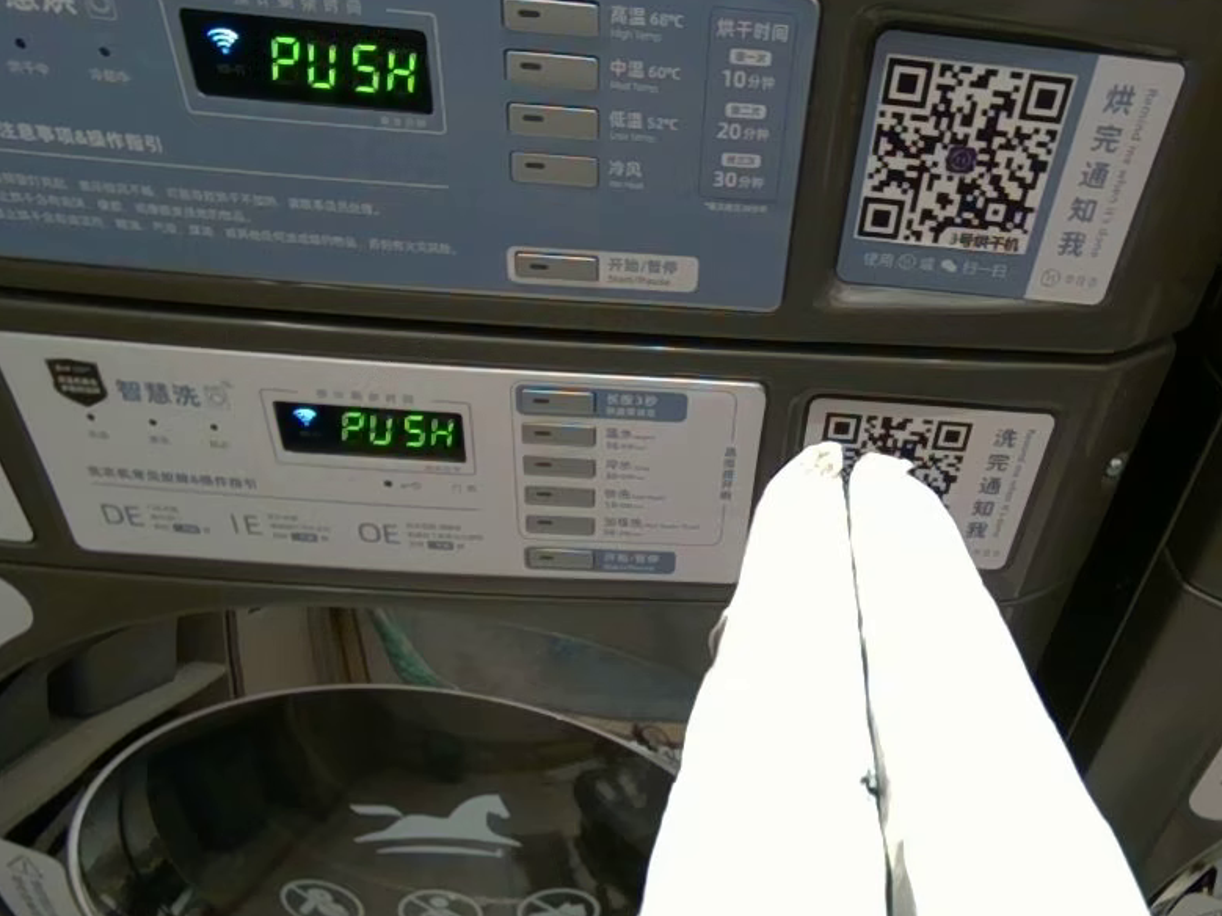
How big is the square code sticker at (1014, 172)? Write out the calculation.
Real span ≈ 10.0 cm
Edge pixels: (857, 154), (1143, 187)
Span in pixels = √((1143 − 857)² + (187 − 154)²) = 288 px
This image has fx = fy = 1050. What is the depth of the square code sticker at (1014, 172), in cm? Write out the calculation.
Depth = focal length × real span / span in pixels = 1050 × 10.0 / 288 = 36.5 cm
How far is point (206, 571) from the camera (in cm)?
44.1
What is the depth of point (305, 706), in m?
0.537
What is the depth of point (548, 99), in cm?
31.5
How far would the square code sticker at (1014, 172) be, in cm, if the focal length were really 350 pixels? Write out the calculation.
Depth = focal length × real span / span in pixels = 350 × 10.0 / 288 = 12.2 cm
